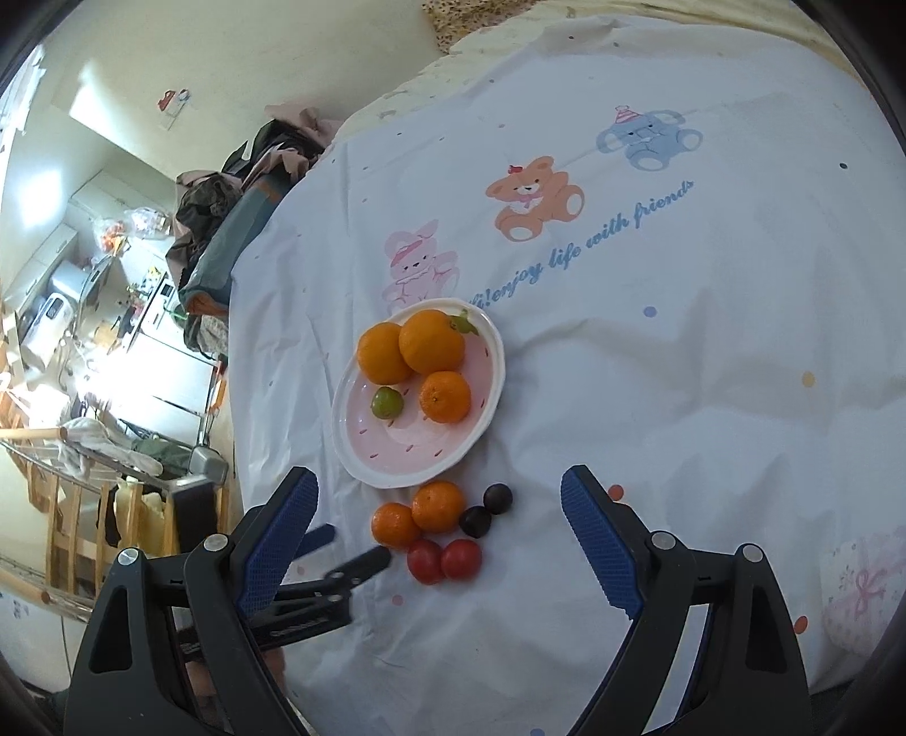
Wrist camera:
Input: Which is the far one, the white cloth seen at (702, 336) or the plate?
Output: The plate
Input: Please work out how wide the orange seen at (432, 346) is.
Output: 2.3 in
